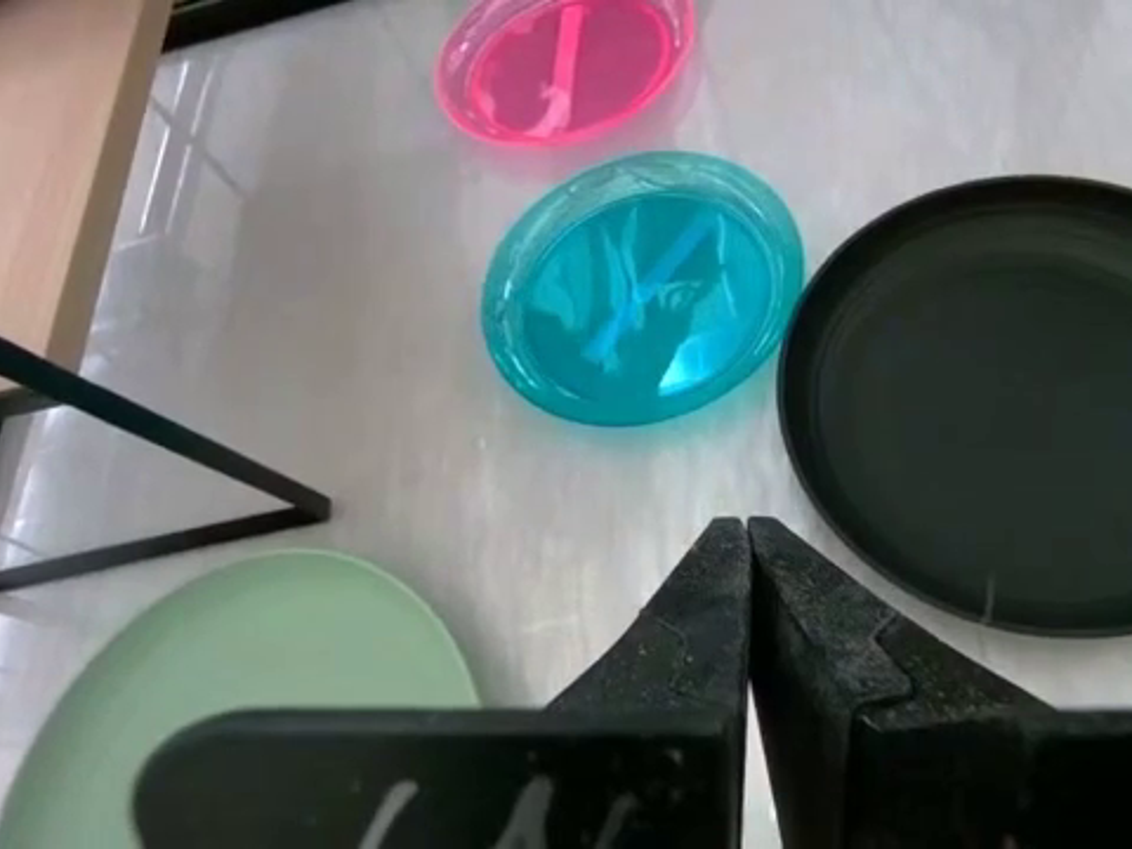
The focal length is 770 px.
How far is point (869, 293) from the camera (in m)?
0.335
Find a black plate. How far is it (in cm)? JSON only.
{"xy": [1060, 409], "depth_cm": 30.2}
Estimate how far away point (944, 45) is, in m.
0.407
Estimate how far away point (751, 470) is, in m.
0.323
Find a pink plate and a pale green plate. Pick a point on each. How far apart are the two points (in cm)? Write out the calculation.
Pink plate: pixel (557, 67), depth ≈ 45.8 cm
Pale green plate: pixel (293, 633), depth ≈ 32.9 cm
Difference in the image plane ≈ 32.1 cm
Depth difference = 45.8 − 32.9 = 12.9 cm
Straight-line distance = √(difference in the image plane² + depth difference²) = √(32.1² + 12.9²) = 34.6 cm
